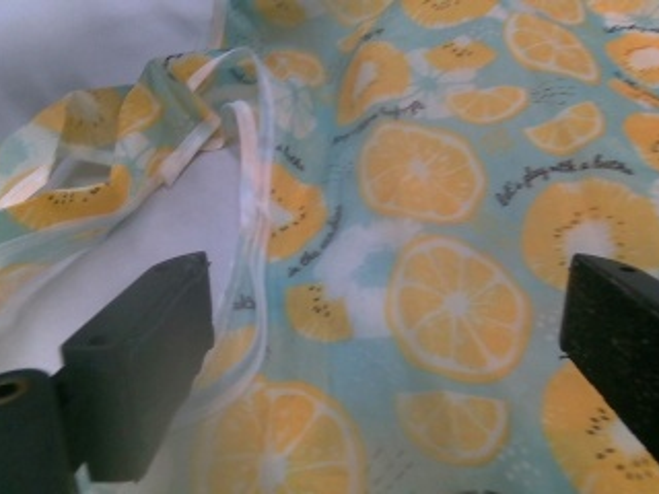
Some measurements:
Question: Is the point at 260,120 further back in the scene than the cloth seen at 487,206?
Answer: yep

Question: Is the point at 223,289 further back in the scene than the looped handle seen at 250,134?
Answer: nope

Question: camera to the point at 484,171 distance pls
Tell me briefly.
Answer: The range from the camera to the point at 484,171 is 17.1 cm.

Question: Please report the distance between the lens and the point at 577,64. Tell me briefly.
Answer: The estimated depth of the point at 577,64 from the camera is 19.6 cm.

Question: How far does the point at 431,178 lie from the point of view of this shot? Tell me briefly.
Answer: The distance between the lens and the point at 431,178 is 17.4 cm.

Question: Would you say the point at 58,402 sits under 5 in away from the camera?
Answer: yep

